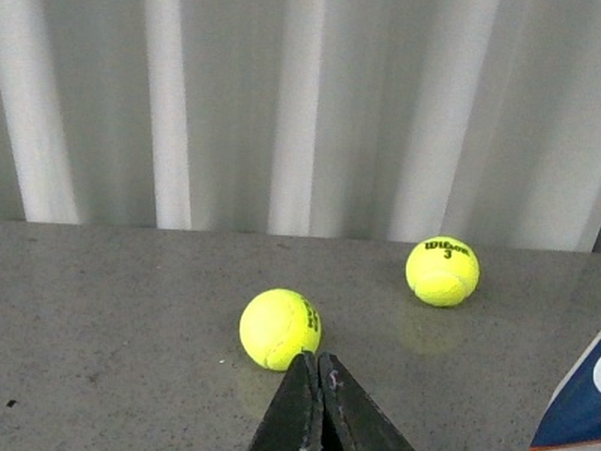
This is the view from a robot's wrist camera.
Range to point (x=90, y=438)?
16.1 inches
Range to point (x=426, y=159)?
26.4 inches
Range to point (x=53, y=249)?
24.5 inches
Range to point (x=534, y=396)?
19.9 inches
